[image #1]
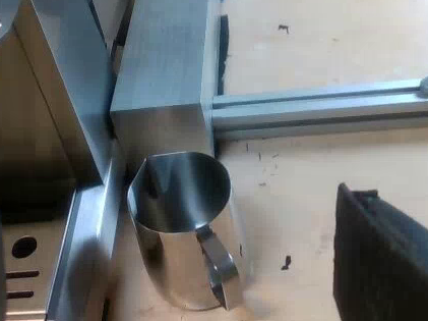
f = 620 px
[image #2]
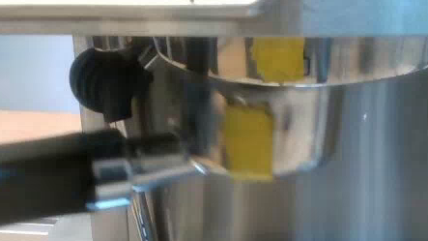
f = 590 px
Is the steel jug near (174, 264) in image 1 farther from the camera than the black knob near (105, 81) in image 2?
Yes.
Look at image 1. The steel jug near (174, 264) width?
6.7 centimeters.
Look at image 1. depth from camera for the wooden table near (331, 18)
64.9 centimeters.
